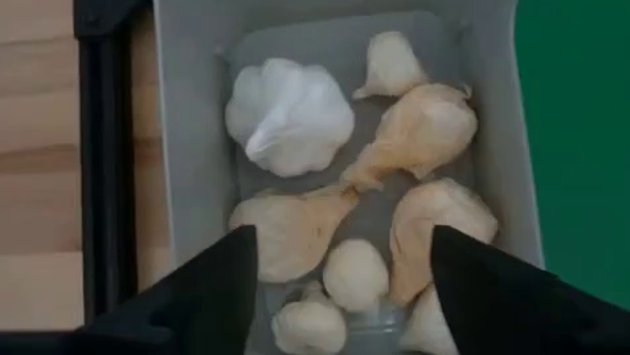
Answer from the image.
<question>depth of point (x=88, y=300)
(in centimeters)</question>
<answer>~22.5 centimeters</answer>
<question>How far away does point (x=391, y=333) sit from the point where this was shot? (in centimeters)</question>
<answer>~22.9 centimeters</answer>
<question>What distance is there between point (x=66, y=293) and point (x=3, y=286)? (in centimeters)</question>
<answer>~4.0 centimeters</answer>
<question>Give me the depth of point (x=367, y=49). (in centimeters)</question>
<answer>~22.1 centimeters</answer>
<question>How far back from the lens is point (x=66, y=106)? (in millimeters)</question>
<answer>~250 millimeters</answer>
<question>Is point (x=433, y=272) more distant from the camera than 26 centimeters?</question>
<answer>No</answer>
